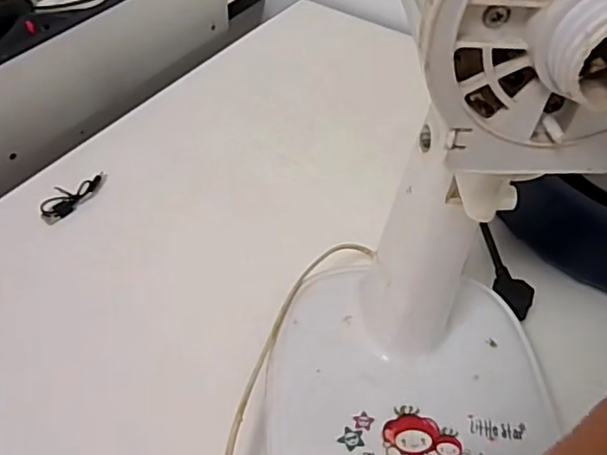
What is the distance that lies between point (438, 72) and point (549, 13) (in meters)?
0.034

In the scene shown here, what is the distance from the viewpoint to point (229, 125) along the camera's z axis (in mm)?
638

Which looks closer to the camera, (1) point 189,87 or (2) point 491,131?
(2) point 491,131

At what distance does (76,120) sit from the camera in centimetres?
65.8

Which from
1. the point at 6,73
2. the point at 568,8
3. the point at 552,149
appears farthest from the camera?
the point at 6,73

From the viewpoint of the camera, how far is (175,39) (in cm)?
74.0

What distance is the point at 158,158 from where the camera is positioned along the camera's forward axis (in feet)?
1.939

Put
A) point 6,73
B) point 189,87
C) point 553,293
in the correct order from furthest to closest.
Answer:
point 189,87, point 6,73, point 553,293

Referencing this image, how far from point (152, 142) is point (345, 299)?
0.985ft

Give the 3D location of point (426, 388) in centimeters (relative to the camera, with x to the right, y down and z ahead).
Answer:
(8.1, 10.6, 38.1)

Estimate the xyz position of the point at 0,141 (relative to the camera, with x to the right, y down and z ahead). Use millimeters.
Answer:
(-304, -86, 583)

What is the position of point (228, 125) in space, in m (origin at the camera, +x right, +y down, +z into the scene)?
(-0.083, -0.112, 0.638)

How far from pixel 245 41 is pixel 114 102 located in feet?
0.599

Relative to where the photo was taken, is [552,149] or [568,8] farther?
[552,149]

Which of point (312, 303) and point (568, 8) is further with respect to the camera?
point (312, 303)

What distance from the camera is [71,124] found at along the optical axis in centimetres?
65.3

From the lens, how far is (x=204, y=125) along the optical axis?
0.637 meters

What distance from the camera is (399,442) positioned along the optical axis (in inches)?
13.95

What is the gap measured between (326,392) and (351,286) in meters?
0.085

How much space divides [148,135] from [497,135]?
479 mm

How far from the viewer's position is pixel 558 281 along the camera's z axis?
0.491 meters

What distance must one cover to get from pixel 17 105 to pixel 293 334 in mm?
386

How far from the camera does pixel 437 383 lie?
383 mm
